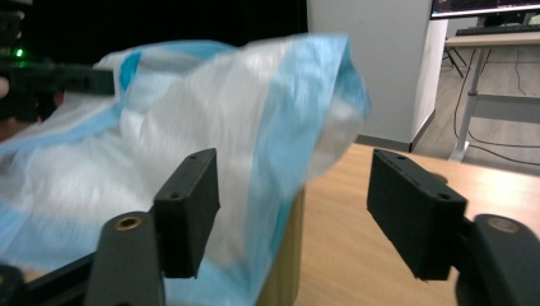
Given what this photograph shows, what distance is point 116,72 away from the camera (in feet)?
0.76

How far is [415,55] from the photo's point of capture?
5.331ft

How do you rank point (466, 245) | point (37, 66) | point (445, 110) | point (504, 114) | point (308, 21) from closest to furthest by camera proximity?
point (466, 245), point (37, 66), point (504, 114), point (308, 21), point (445, 110)

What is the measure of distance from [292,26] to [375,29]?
558mm

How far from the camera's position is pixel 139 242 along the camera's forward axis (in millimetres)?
62

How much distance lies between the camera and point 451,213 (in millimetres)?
72

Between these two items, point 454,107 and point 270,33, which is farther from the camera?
point 454,107

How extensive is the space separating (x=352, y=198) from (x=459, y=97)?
2906 millimetres

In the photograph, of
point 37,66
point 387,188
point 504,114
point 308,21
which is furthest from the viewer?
point 308,21

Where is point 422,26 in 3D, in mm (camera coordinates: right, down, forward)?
(863, -713, 1551)

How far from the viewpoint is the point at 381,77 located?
1.78 metres

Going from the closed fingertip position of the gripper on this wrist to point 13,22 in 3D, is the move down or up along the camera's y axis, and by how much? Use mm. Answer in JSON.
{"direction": "up", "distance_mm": 128}

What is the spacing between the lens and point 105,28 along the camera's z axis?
1.10m

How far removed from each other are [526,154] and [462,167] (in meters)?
1.68

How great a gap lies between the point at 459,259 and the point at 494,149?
2.20m

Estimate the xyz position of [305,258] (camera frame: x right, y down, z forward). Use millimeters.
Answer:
(46, 136, 356)

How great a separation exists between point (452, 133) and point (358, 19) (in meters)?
1.08

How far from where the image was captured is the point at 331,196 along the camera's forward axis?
0.47 m

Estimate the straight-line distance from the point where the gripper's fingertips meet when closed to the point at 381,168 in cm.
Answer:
3.4

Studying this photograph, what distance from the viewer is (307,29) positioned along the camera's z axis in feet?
6.28

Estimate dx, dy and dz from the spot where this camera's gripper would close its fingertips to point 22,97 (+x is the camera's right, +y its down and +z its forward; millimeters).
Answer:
(-219, -53, 121)

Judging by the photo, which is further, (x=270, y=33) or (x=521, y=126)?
(x=521, y=126)

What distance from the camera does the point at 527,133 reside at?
190.7 centimetres

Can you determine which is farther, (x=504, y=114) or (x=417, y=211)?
(x=504, y=114)

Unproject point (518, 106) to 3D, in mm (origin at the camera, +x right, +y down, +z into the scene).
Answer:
(1353, -249, 1491)

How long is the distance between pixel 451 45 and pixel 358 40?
2.003 ft

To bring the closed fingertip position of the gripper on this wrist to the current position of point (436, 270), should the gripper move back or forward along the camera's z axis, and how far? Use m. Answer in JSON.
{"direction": "back", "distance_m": 0.035}
